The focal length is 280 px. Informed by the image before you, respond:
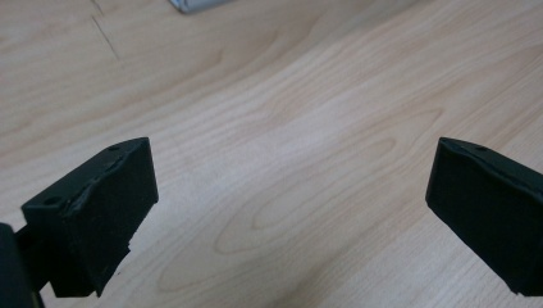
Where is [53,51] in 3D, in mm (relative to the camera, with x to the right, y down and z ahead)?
(-162, -76, 204)

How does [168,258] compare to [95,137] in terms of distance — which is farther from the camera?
[95,137]

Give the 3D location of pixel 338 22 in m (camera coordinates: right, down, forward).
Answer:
(0.060, -0.117, 0.246)

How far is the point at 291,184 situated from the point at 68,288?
0.115 m

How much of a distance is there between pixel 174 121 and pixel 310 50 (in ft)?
0.396

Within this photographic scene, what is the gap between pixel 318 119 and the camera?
18.5 cm

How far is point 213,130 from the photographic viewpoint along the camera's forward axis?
175 millimetres

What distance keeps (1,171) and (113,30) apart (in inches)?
5.16

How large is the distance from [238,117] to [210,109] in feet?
0.065

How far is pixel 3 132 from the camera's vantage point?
0.542 feet

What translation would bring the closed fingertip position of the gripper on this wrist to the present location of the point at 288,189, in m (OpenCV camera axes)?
(0.000, 0.018, 0.046)

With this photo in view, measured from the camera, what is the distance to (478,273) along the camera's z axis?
0.456ft

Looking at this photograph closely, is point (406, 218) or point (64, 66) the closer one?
point (406, 218)

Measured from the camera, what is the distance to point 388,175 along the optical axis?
0.546 feet

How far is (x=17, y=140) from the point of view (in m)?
0.163

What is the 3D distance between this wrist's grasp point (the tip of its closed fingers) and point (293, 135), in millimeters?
67

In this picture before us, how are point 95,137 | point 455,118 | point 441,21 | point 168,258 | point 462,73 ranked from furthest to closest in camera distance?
point 441,21
point 462,73
point 455,118
point 95,137
point 168,258

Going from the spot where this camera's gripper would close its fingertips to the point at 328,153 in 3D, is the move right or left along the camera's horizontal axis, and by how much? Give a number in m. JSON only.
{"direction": "right", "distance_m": 0.025}

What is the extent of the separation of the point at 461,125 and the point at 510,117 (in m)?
0.041

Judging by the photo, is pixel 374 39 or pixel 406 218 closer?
pixel 406 218

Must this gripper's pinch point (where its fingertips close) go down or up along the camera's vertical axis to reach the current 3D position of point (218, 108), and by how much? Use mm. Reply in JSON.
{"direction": "up", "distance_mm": 32}

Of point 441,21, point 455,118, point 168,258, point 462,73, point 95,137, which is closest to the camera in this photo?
point 168,258

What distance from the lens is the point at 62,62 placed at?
19.9cm

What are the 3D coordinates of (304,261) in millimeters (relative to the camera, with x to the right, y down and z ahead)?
(16, 53, 138)

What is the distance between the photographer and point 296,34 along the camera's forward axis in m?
0.233

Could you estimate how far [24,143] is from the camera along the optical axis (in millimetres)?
162

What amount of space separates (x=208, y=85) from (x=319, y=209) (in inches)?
4.50
